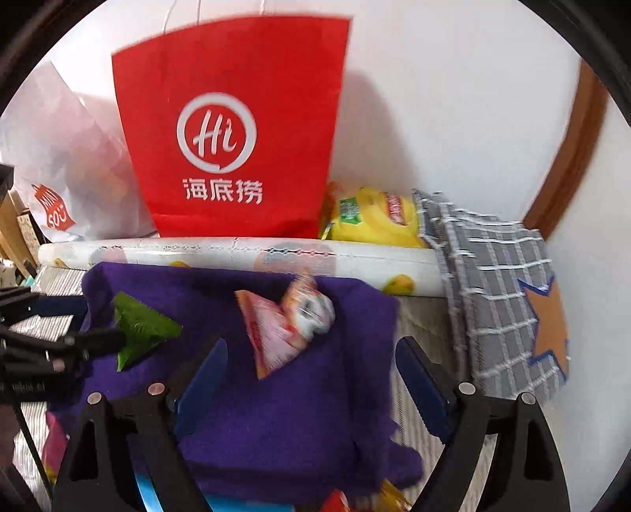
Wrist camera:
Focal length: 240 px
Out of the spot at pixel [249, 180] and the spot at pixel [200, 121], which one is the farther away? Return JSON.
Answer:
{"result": "spot at pixel [249, 180]"}
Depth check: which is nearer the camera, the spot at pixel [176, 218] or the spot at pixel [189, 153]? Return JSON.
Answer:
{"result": "spot at pixel [189, 153]"}
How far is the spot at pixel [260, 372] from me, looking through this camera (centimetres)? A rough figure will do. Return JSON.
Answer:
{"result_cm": 20}
